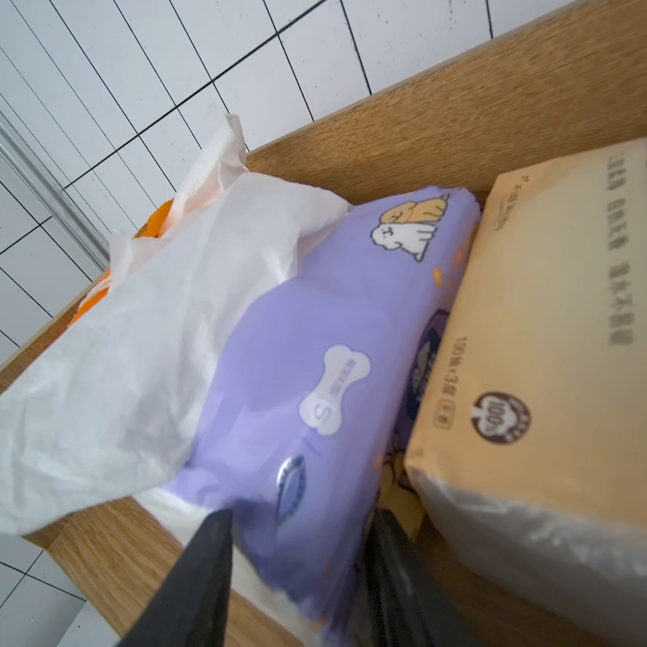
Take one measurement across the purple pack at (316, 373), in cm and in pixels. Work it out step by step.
Physical size ≈ 12.1 cm
Edges: (252, 563), (375, 201)
Size in the image = √((375 - 252)² + (563 - 201)²) = 382 px
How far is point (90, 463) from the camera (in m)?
0.092
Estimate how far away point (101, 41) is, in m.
0.361
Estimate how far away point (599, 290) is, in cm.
8.3
